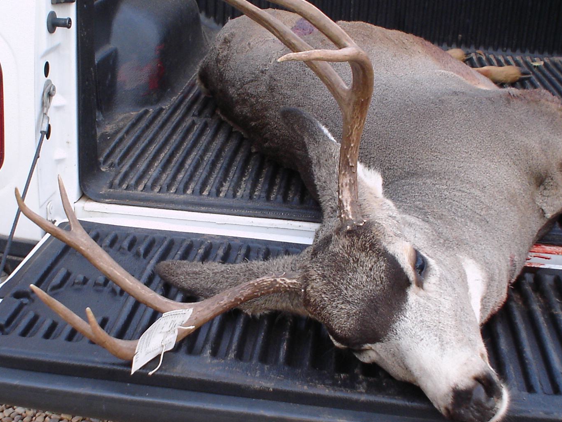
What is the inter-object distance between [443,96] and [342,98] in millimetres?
1132

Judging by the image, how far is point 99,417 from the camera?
6.38 ft

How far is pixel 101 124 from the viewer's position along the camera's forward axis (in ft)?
10.4

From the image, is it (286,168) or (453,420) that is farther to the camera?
(286,168)

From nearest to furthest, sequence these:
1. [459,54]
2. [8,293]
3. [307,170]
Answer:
[8,293] < [307,170] < [459,54]

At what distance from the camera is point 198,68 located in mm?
4151

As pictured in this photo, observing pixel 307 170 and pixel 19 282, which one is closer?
pixel 19 282

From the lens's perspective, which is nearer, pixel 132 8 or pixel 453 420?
pixel 453 420

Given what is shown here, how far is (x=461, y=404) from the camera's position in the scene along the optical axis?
181 cm

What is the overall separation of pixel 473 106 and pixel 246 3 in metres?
1.38

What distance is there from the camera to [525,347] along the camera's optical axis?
2164mm

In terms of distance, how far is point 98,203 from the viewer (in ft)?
8.81

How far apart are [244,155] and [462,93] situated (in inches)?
38.3

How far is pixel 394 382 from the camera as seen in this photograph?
6.49ft

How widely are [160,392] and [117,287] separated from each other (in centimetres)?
52

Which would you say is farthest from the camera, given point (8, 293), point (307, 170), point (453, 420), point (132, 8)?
point (132, 8)

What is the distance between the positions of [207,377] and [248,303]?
37 cm

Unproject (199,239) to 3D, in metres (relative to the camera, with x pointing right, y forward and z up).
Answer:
(-0.29, 2.61, -0.10)

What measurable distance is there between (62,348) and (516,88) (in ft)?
9.76

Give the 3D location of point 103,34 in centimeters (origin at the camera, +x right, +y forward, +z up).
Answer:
(-76, 311, 75)

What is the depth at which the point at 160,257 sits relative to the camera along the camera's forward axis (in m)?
2.48

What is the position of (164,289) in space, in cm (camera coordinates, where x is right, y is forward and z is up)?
(-37, 233, -25)

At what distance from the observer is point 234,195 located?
114 inches
